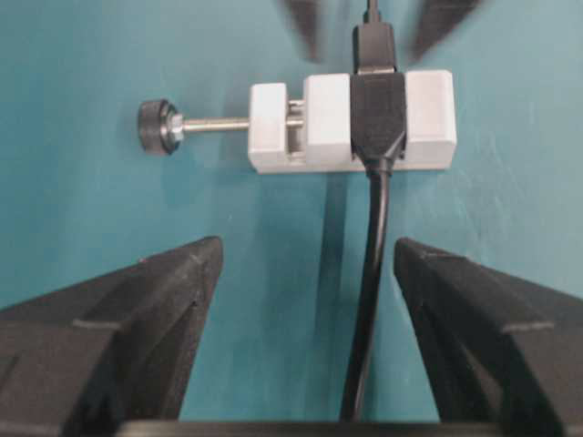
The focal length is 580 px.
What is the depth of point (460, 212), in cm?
19.8
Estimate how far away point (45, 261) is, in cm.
21.1
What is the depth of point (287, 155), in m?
0.189
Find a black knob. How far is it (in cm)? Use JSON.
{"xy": [158, 141], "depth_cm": 19.5}
